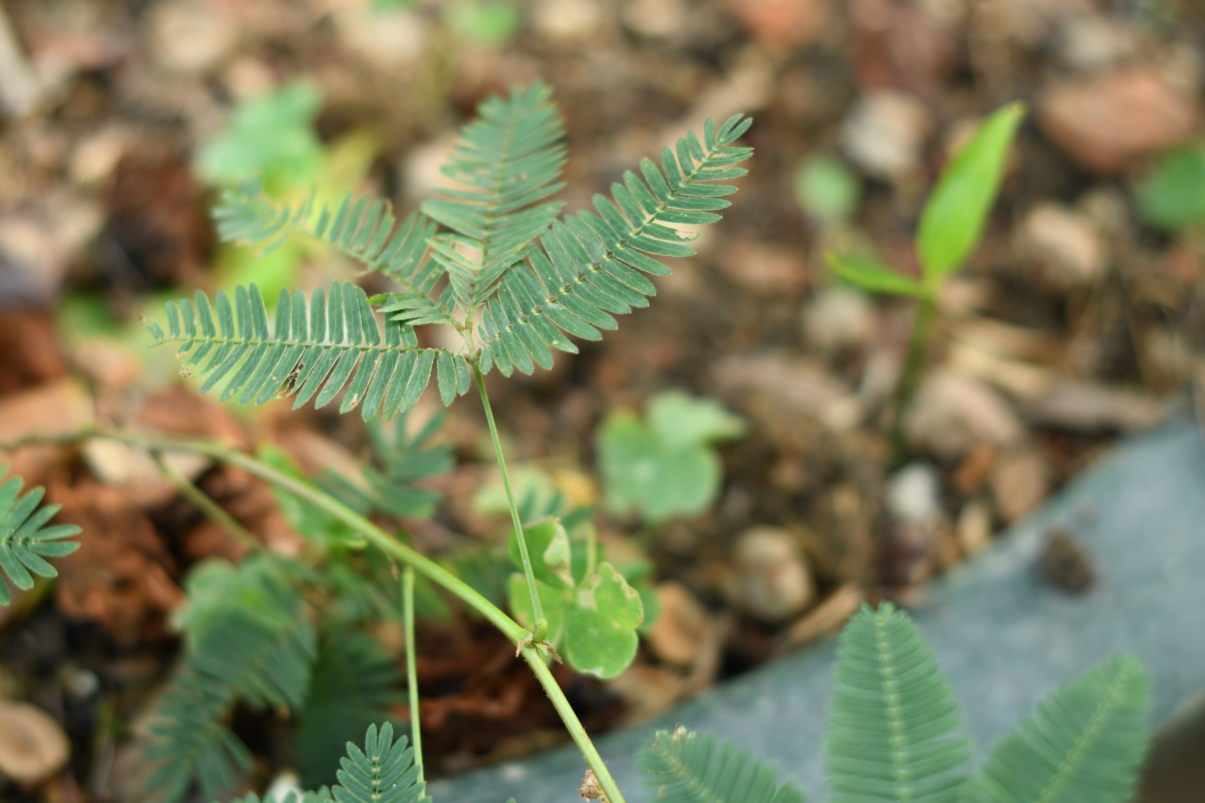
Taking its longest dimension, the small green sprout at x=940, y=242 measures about 0.07 metres.
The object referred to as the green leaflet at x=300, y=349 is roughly 0.04 metres long.
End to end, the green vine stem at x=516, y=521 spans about 0.03 metres.
